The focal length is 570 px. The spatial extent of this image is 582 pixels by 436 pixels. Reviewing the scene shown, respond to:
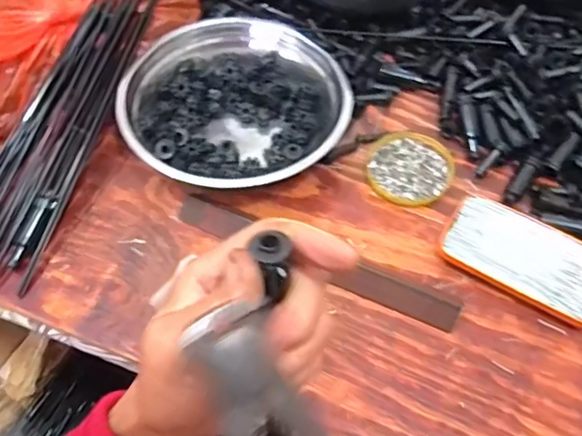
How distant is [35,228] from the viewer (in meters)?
0.52

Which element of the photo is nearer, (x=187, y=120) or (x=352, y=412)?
(x=352, y=412)

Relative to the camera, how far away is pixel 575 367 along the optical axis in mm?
468

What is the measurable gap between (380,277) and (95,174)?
306 mm

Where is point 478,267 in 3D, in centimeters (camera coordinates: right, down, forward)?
(16.7, 4.4, 51.1)

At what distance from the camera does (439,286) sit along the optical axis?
0.51m

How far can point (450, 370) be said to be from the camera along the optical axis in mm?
469

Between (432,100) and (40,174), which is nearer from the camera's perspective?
(40,174)

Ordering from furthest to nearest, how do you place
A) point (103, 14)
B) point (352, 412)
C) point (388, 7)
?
point (388, 7) → point (103, 14) → point (352, 412)

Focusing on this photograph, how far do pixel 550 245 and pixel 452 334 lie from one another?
123mm

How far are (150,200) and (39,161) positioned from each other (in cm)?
11.3

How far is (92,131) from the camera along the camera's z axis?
560 millimetres

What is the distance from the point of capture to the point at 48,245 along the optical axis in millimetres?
533

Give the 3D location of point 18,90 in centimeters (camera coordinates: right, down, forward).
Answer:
(-28.5, -13.3, 58.1)

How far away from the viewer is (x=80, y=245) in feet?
1.76

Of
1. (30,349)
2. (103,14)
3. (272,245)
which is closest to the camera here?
(272,245)

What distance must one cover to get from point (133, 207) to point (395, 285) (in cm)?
26.8

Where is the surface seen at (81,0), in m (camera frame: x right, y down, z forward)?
(-0.223, -0.232, 0.595)

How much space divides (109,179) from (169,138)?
0.08 m

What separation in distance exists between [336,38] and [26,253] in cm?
41.0

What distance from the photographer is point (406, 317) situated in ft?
1.63

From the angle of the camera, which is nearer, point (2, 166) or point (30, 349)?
point (2, 166)

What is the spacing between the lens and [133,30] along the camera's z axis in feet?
1.94
